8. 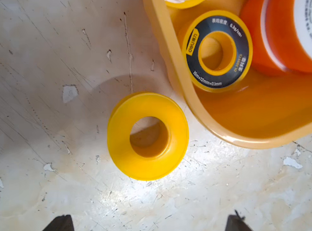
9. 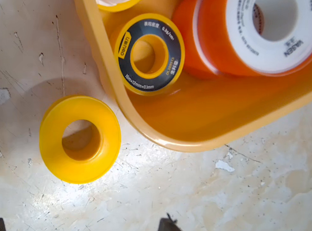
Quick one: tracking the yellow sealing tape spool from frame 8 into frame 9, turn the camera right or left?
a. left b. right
a.
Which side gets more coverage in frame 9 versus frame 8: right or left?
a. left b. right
b.
